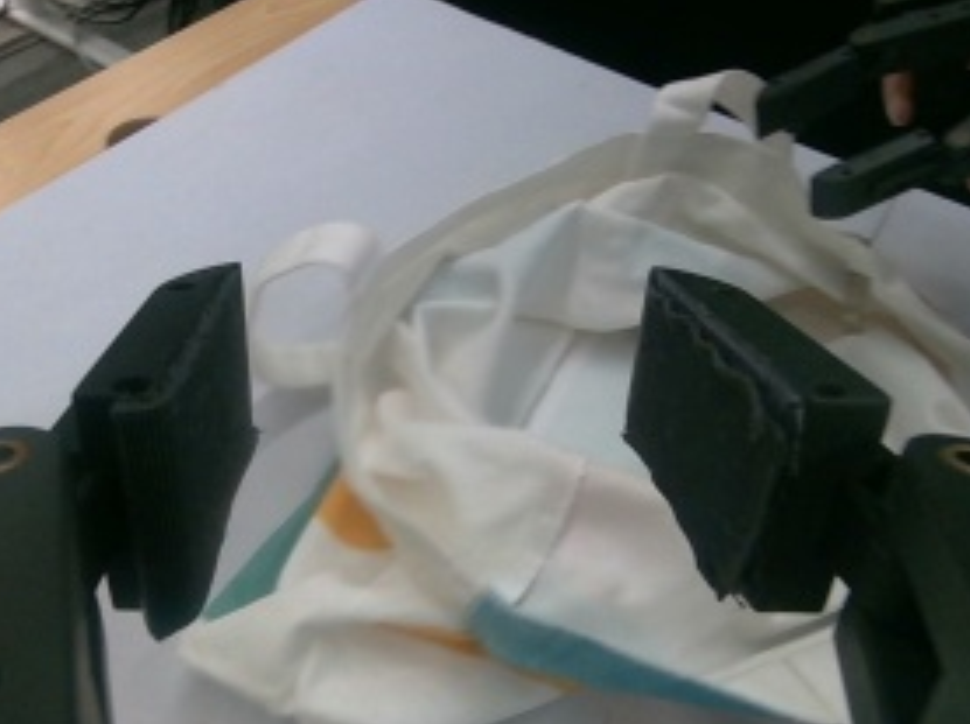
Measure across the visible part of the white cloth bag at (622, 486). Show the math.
Actual size: about 19.8 cm
Opposite edges: (503, 190), (711, 706)
Size in pixels = sqrt((711 - 503)^2 + (706 - 190)^2) = 556 px
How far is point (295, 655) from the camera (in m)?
0.229
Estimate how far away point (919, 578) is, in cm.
6.7
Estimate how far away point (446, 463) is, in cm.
24.0
